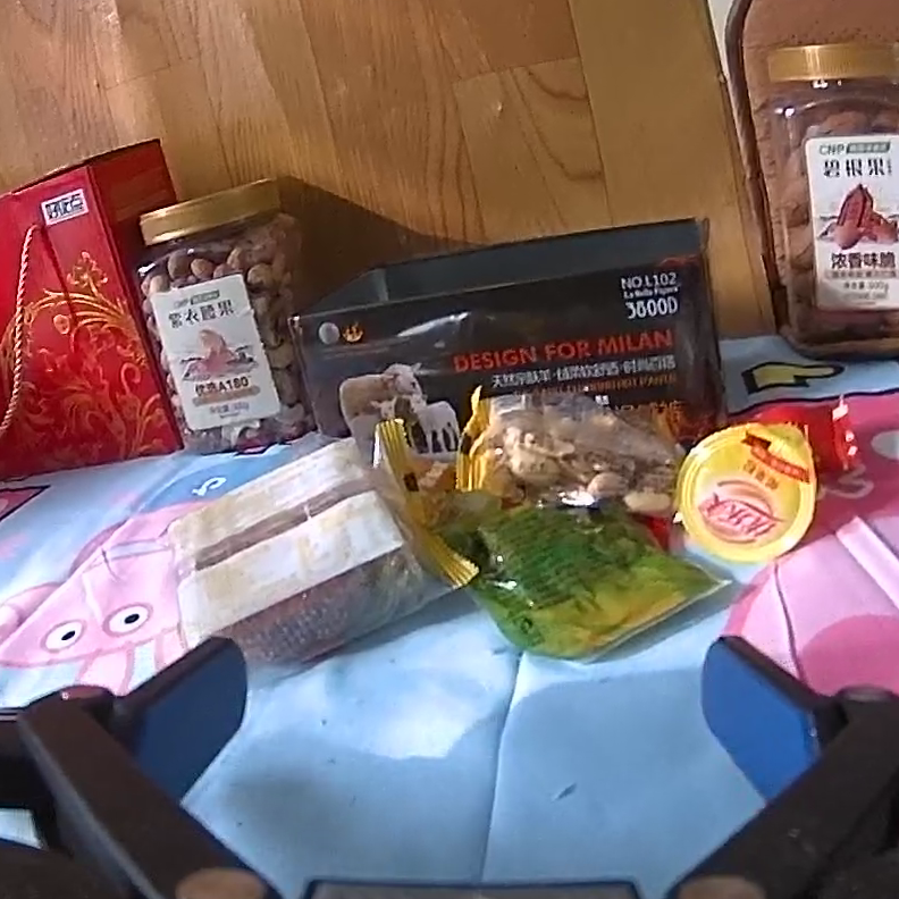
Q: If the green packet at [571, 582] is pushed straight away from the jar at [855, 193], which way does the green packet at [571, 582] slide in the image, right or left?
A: left
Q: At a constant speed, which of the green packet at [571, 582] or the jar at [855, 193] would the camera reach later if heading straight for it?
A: the jar
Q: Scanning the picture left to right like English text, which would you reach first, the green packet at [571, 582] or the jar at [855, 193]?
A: the green packet
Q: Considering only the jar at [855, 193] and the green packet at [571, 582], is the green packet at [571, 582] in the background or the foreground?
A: the foreground
